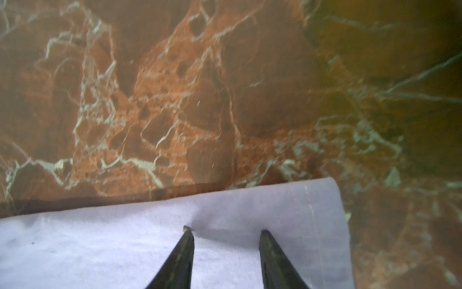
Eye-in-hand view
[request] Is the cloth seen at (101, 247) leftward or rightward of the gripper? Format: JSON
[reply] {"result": "left"}
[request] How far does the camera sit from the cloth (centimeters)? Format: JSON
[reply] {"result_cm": 11.7}
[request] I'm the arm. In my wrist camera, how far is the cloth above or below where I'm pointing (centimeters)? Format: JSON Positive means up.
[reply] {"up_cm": -2.6}
